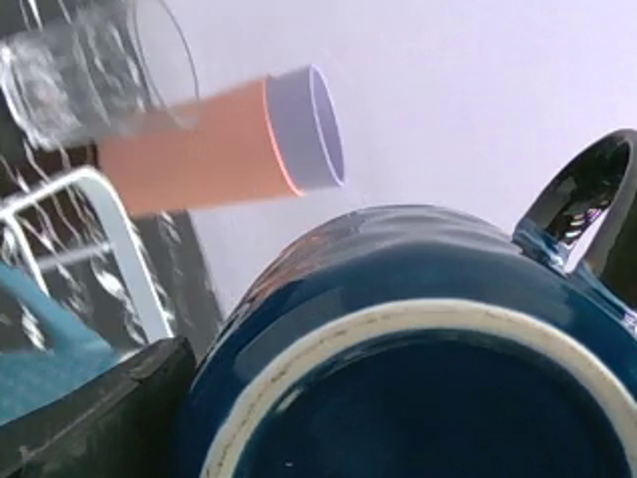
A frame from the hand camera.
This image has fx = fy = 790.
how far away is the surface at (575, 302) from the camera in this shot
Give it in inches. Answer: 4.2 inches.
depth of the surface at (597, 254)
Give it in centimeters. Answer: 12.6 centimeters.
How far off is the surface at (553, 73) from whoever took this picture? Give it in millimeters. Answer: 713 millimeters.
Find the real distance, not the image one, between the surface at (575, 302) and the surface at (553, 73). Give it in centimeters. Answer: 65.3 centimeters.
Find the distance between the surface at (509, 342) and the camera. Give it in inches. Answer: 4.1 inches.
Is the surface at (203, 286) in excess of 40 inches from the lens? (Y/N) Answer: N.
